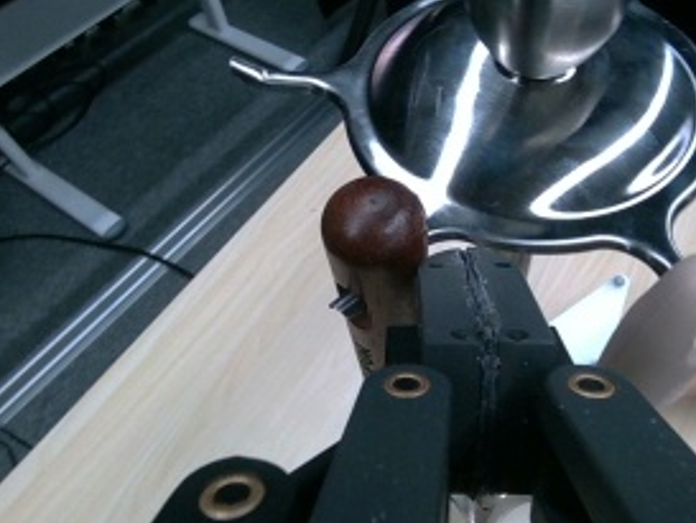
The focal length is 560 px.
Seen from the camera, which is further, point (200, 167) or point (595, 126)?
point (200, 167)

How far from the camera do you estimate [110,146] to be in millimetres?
1720

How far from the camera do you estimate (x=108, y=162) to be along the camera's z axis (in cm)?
168.6

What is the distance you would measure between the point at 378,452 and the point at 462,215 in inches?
3.76

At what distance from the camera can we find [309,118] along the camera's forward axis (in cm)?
167.2

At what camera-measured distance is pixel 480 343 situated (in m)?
0.08

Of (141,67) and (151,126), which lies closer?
(151,126)

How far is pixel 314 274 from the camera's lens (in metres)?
0.57

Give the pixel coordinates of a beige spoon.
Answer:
(674, 325)

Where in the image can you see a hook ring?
[539, 118]

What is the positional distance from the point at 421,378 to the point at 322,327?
1.544 ft

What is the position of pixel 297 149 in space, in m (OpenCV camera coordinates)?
(-0.142, -0.321, 1.613)

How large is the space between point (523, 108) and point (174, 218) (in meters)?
1.48

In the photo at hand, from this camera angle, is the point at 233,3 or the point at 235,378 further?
the point at 233,3

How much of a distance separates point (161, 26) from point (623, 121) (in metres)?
2.15

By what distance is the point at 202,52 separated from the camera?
1.90 m

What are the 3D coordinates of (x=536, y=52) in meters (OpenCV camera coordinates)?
(0.046, -0.051, 0.131)

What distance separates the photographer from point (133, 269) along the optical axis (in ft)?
4.81

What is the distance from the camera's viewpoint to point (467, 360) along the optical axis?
0.265 ft
